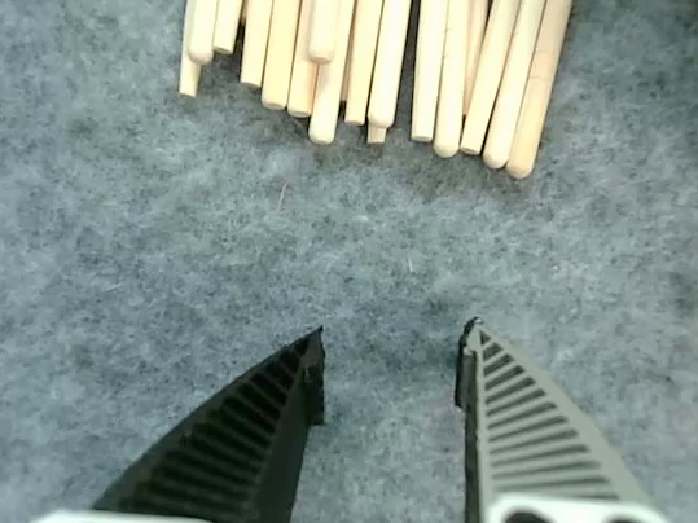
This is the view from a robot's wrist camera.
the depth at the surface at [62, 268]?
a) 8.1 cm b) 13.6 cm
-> b)
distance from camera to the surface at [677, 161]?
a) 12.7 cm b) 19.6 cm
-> a)
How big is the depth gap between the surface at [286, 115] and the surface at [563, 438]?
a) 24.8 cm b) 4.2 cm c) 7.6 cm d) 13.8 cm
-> b)
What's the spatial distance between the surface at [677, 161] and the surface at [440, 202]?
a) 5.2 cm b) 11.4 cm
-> a)
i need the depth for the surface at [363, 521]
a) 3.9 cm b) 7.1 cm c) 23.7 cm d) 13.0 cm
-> d)
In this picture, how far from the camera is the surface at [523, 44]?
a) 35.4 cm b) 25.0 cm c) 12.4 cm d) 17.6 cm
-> c)
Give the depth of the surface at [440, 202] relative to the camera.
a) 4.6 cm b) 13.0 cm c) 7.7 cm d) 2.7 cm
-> b)
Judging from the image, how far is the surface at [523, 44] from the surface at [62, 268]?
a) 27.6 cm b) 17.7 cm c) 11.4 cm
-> c)
